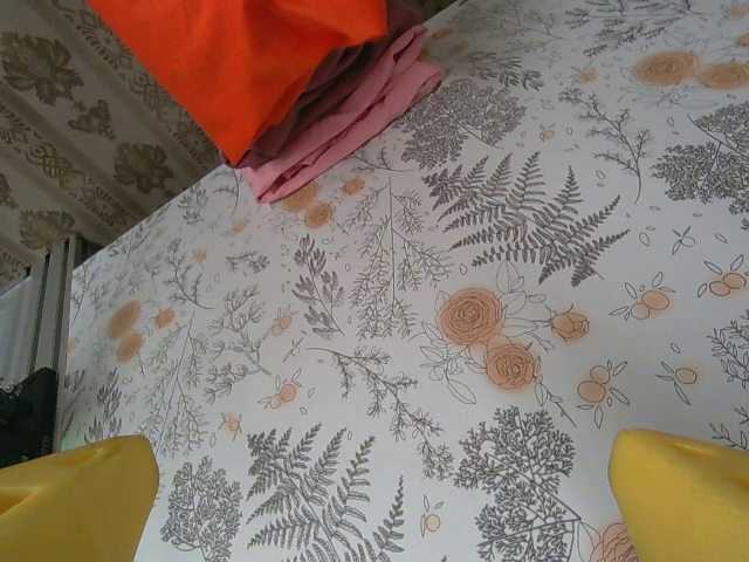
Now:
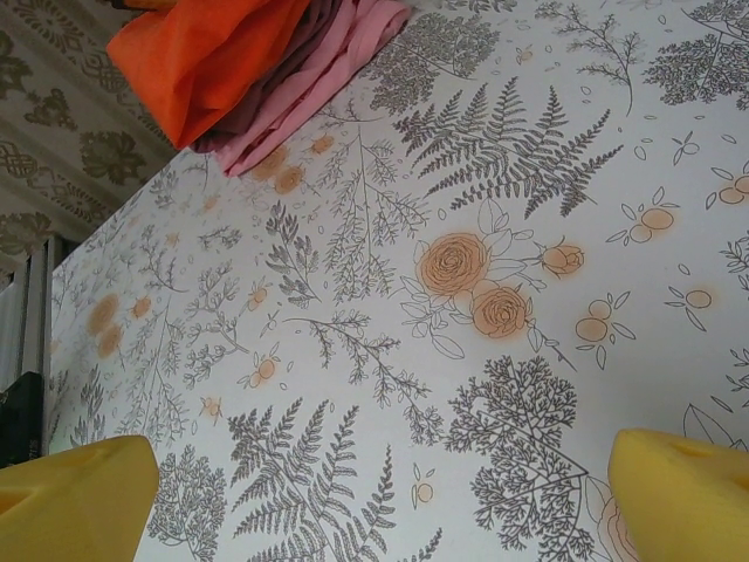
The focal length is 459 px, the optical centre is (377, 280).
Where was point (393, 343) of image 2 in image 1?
[411, 383]
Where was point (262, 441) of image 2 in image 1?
[280, 460]
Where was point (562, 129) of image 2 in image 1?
[577, 206]
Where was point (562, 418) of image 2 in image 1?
[561, 468]
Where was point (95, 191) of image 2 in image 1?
[121, 197]
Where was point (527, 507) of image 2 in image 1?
[525, 544]
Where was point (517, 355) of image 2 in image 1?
[524, 406]
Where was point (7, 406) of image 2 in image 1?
[21, 399]
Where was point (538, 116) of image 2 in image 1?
[557, 191]
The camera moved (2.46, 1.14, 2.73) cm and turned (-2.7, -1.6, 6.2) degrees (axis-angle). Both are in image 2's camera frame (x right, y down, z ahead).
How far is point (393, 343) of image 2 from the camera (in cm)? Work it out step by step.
In image 1: (411, 383)
Lens distortion: small
Corrected for the turn = (411, 383) rotated by (2.7, 1.6, -6.2) degrees = (433, 356)
Shift in x = 433 − 393 = 40 px
Pixels from centre = 433 − 377 = 56 px
Depth = (focal length × move right − pixels from centre × move ahead) / shift = (459 × 2.46 − 56 × 2.73) / 40 = (1129.14 − 152.88) / 40 = 976.26 / 40 = 24.4 cm
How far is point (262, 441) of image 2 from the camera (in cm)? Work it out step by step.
In image 1: (280, 460)
Lens distortion: small
Corrected for the turn = (280, 460) rotated by (2.7, 1.6, -6.2) degrees = (313, 443)
Shift in x = 313 − 262 = 51 px
Pixels from centre = 313 − 377 = -64 px
Depth = (focal length × move right − pixels from centre × move ahead) / shift = (459 × 2.46 − (-64) × 2.73) / 51 = (1129.14 − (-174.72)) / 51 = 1303.86 / 51 = 25.6 cm
